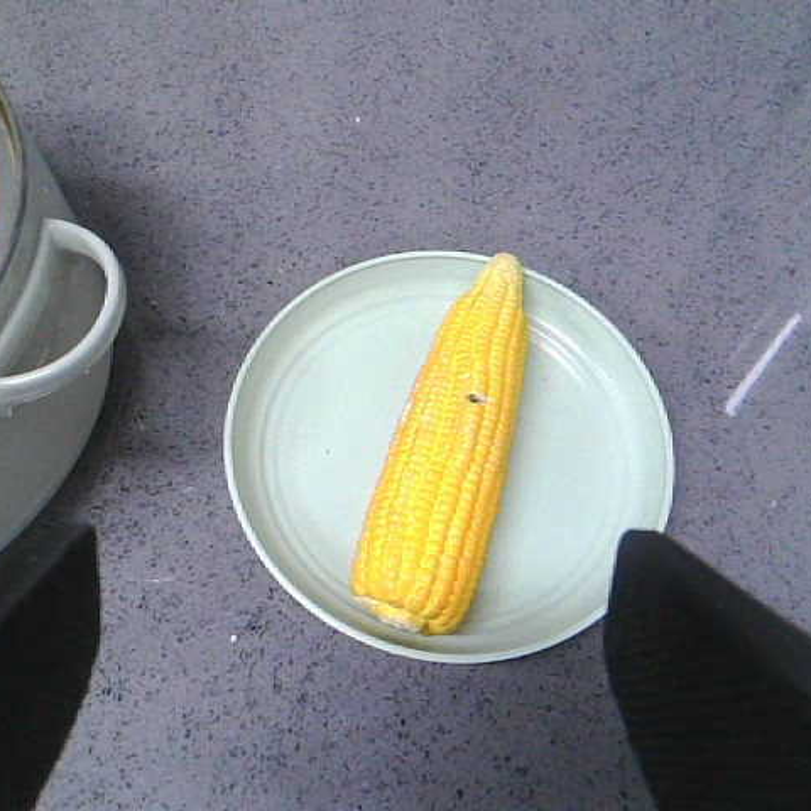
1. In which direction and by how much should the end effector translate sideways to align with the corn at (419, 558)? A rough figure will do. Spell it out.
Right: twenty-four millimetres.
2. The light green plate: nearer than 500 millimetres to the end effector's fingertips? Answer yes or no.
Yes.
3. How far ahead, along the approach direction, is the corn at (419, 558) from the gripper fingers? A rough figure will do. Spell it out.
One hundred seventy-three millimetres.
